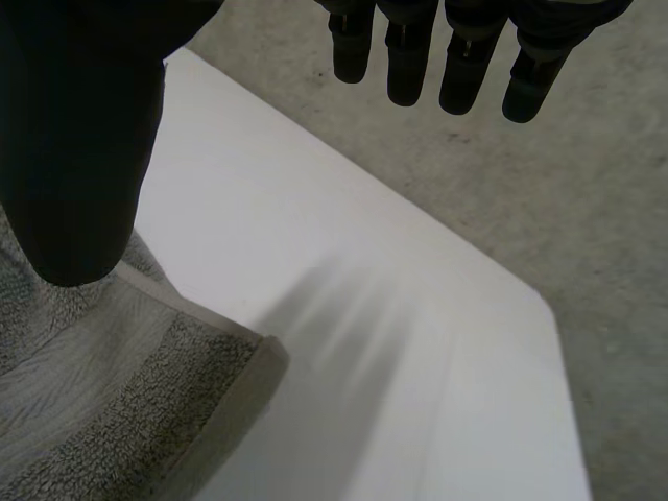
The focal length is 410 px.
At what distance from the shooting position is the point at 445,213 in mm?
576

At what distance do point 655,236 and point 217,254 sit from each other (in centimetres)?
51.1

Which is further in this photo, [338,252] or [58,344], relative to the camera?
[338,252]

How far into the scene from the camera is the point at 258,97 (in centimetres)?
61.9

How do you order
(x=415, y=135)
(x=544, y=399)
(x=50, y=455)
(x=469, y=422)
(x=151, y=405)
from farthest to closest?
(x=415, y=135) > (x=544, y=399) > (x=469, y=422) > (x=151, y=405) > (x=50, y=455)

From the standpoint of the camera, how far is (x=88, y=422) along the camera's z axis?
17.3 centimetres

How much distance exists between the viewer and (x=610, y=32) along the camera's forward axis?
43.8 centimetres

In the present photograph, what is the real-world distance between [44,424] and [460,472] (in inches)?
8.69

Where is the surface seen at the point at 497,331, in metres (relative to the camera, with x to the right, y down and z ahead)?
(0.166, 0.084, 0.408)

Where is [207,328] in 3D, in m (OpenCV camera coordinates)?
(-0.070, 0.046, 0.234)

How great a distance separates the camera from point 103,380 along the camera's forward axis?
0.188 metres

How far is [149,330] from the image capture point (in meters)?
0.217

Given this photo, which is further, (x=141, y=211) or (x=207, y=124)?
(x=207, y=124)

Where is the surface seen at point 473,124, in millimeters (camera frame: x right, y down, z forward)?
(182, -156, 522)

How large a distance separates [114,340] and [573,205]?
523 millimetres

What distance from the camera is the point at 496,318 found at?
429 millimetres

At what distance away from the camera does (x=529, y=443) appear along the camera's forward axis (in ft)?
0.976

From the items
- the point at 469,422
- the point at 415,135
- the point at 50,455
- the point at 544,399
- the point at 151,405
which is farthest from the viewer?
the point at 415,135

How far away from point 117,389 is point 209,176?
0.221 metres

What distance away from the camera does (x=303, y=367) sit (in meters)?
0.251

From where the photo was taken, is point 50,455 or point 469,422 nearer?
point 50,455

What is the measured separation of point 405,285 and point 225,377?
0.217 meters

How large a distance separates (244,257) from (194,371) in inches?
4.33
